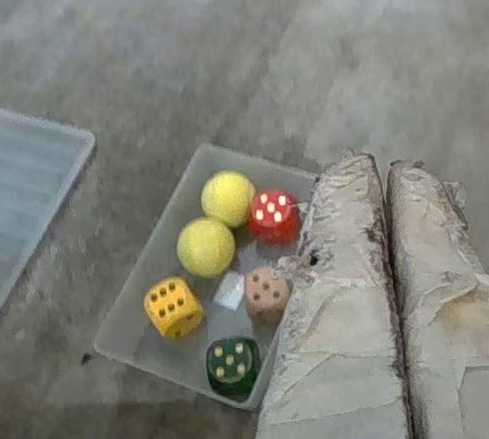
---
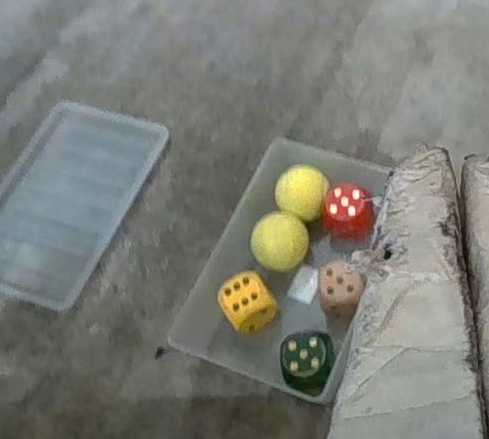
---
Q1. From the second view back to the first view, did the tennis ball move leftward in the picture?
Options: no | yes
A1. yes

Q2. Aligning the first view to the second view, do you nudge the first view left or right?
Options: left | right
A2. right

